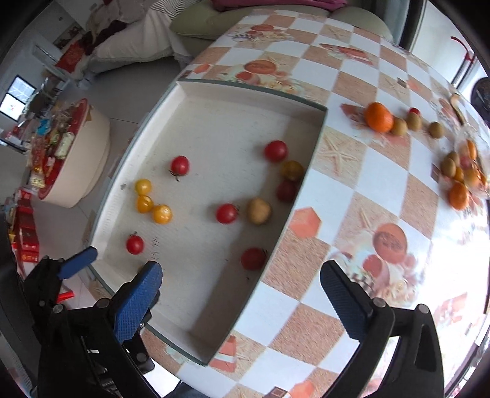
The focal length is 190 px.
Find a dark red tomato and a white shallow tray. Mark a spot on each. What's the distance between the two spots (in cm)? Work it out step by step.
Dark red tomato: pixel (276, 149), depth ≈ 17.7 cm
White shallow tray: pixel (220, 126), depth ≈ 21.7 cm
Offset in the image plane ≈ 7.5 cm
Depth offset = 21.7 − 17.7 = 4.0 cm
Distance = √(offset in the image plane² + depth offset²) = √(7.5² + 4.0²) = 8.5 cm
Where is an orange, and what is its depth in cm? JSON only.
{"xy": [380, 119], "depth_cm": 15.5}
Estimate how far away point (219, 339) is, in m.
0.168
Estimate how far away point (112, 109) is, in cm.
118.7
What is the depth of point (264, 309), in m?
0.171
